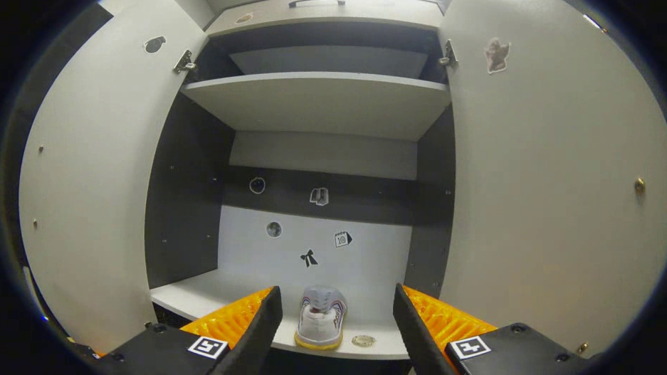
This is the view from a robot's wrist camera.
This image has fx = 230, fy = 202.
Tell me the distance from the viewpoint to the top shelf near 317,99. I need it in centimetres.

I'd say 38.3 centimetres.

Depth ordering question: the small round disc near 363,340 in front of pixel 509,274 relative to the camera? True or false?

False

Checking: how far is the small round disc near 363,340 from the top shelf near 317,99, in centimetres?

It comes to 46.7 centimetres.

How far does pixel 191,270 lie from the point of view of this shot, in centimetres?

Somewhere near 42.3 centimetres.

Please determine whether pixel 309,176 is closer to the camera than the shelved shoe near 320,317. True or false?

False

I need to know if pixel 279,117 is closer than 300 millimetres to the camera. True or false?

False

